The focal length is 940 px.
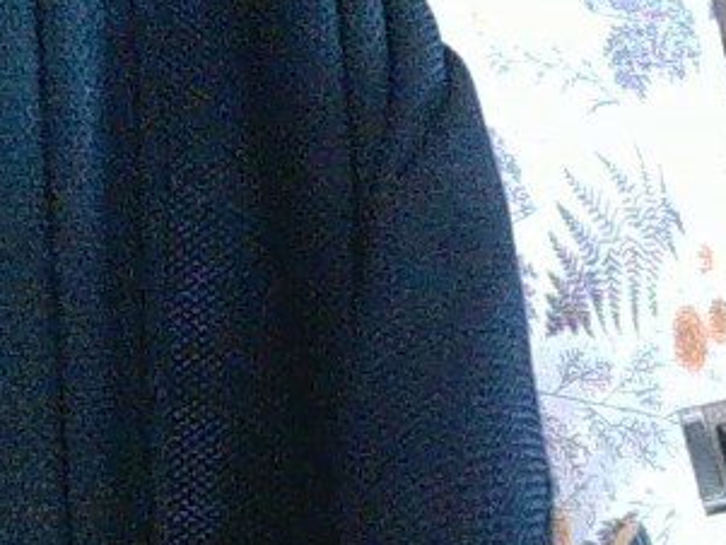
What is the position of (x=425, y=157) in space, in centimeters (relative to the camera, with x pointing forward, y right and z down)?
(9.1, 0.6, -1.1)

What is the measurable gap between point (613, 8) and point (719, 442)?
0.958 ft

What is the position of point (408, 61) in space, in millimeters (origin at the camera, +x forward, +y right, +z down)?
(96, 5, -21)

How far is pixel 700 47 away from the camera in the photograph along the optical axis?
60.3cm

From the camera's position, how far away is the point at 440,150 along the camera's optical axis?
90 mm

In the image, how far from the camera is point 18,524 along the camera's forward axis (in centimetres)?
9.0

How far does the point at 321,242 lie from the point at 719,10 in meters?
0.671

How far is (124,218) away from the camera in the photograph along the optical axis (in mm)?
105

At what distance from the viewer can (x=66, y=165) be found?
10.3 centimetres

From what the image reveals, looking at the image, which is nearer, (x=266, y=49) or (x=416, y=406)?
(x=416, y=406)

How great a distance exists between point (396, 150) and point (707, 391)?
0.501 meters

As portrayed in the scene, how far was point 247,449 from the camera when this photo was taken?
96 mm

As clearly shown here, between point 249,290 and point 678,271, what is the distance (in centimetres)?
48.3

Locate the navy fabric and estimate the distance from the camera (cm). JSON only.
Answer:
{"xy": [447, 522], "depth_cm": 7.0}

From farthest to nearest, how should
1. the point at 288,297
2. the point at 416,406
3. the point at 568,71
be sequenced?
the point at 568,71
the point at 288,297
the point at 416,406

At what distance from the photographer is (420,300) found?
0.267 feet

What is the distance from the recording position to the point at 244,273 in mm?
99

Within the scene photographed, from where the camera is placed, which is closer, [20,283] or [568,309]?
[20,283]
